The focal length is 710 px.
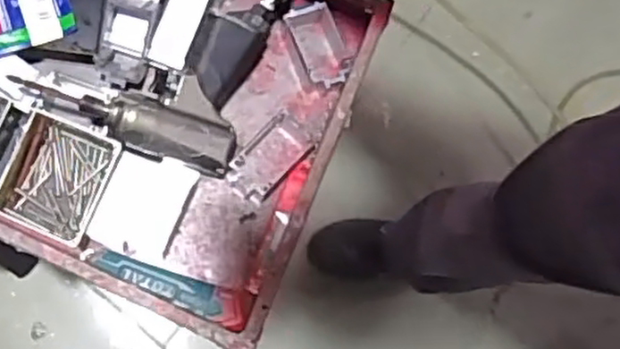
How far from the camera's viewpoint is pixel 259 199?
68.8 centimetres

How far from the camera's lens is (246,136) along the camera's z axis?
703 millimetres

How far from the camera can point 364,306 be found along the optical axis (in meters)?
1.35

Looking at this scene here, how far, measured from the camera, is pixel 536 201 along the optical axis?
0.72 m

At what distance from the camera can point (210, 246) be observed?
0.68 m

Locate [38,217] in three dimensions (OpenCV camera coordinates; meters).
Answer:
(-0.253, 0.043, 0.639)

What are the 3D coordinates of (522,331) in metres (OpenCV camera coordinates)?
(0.345, 0.265, 1.378)

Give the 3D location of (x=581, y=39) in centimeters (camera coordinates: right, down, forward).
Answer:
(48.9, -25.8, 149.7)

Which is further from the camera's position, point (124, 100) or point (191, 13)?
point (191, 13)

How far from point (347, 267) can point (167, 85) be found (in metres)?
0.70

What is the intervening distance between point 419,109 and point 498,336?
1.382 feet

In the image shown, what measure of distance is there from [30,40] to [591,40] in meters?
1.17

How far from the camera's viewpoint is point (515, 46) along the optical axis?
59.02 inches

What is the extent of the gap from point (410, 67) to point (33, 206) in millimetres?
958

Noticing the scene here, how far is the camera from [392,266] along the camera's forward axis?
1.27m

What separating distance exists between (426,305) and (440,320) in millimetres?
34

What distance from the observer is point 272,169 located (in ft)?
2.29

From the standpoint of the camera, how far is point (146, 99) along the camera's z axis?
0.63m

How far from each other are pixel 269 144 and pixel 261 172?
0.03m
